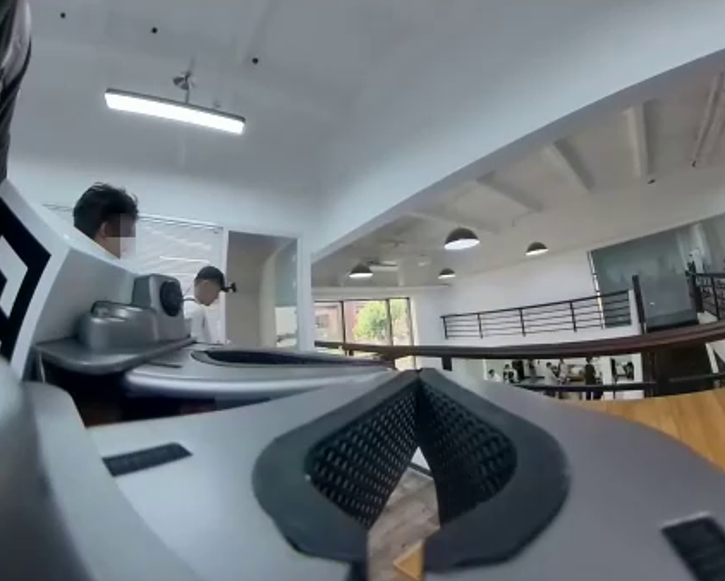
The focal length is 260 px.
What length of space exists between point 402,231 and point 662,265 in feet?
18.94

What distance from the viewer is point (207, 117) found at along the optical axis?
163.5 centimetres

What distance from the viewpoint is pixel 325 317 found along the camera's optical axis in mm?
6082

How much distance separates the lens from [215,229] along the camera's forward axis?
9.094 feet

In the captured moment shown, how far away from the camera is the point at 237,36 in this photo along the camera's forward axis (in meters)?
1.66

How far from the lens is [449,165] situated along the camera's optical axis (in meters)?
1.50

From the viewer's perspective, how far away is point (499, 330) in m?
5.71

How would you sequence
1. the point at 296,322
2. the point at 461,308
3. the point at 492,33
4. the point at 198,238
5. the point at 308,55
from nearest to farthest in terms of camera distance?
the point at 492,33 → the point at 308,55 → the point at 198,238 → the point at 296,322 → the point at 461,308

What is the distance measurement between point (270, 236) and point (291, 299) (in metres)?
0.82

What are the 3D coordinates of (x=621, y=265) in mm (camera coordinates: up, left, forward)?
(321, -5369, 3783)

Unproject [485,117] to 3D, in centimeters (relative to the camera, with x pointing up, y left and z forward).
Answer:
(105.5, -71.9, 124.3)

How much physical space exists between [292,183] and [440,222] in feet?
11.30

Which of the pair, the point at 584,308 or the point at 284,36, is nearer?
the point at 284,36

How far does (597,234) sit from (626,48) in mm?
5111

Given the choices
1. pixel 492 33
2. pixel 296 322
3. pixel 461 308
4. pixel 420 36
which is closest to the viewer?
pixel 492 33

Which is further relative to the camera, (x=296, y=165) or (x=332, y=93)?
(x=296, y=165)

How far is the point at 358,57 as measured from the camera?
193.7 cm

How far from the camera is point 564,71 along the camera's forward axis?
0.79m

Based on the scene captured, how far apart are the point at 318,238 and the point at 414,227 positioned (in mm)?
3062

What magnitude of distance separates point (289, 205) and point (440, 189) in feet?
7.10

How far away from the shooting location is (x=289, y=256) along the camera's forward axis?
11.078ft

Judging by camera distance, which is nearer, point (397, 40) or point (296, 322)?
point (397, 40)

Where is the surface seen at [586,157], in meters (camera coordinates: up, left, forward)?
(2.226, -3.798, 3.015)
